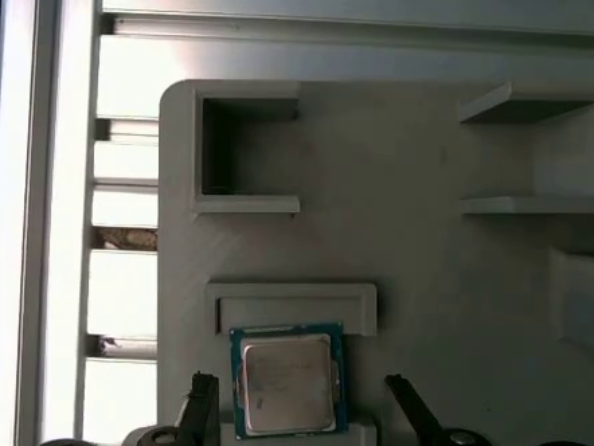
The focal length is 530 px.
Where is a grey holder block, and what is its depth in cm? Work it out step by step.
Position in the image: (234, 305)
Endpoints: (207, 308), (376, 309)
Size in pixels = √((376 − 207)² + (309 − 308)²) = 169 px
Actual size ≈ 5.7 cm
Distance from the camera = focal length × actual size ÷ size in pixels = 530 × 5.7 ÷ 169 = 17.9 cm
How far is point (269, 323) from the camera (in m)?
0.179
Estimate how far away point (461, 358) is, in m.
0.189
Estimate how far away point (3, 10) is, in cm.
19.4
